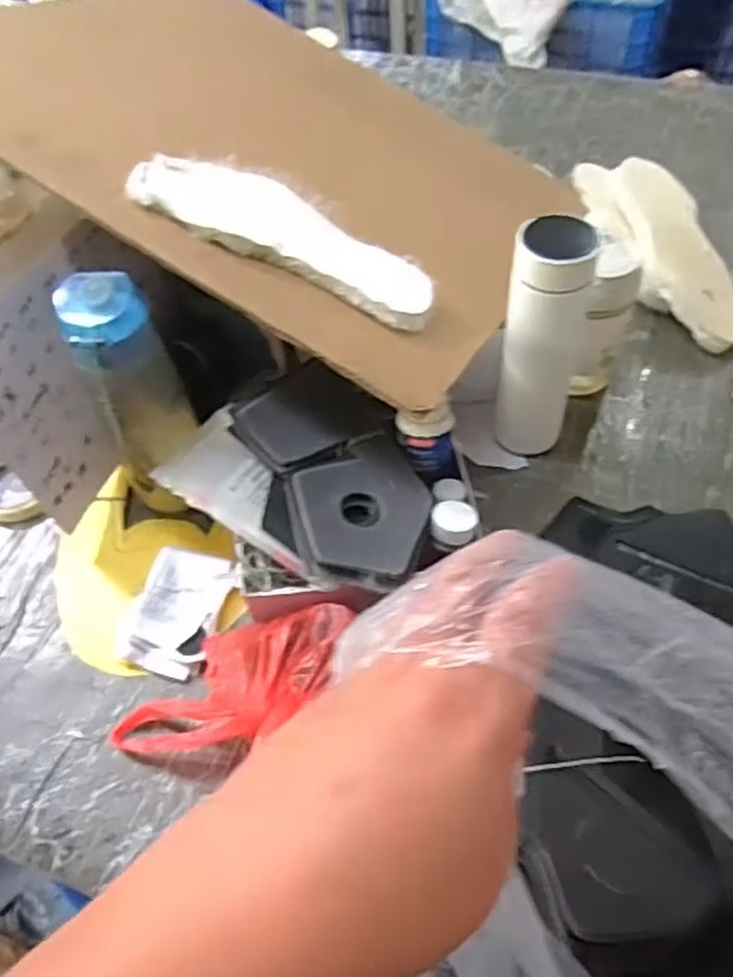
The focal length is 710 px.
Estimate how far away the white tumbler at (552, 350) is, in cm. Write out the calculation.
Edge pixels: (561, 215), (523, 456)
True size ≈ 21.5 cm
Size in pixels = √((561 − 523)² + (456 − 215)²) = 244 px
Depth = focal length × true size / size in pixels = 710 × 21.5 / 244 = 62.6 cm
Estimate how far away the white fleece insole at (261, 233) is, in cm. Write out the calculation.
Edge pixels: (134, 165), (434, 304)
True size ≈ 27.2 cm
Size in pixels = √((434 − 134)² + (304 − 165)²) = 331 px
Depth = focal length × true size / size in pixels = 710 × 27.2 / 331 = 58.3 cm
